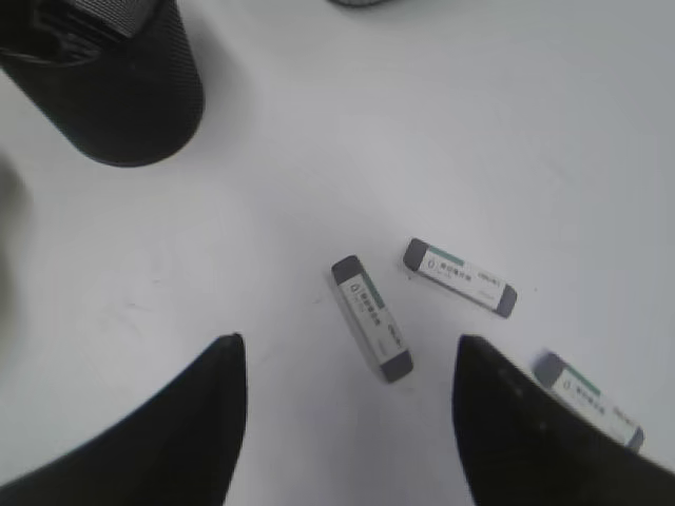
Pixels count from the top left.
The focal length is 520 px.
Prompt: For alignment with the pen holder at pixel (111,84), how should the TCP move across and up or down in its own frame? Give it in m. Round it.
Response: left: 0.09 metres, up: 0.06 metres

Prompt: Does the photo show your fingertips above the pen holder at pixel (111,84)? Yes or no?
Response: no

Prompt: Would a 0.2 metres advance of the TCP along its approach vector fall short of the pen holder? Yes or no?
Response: no

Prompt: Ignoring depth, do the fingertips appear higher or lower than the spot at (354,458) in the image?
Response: higher

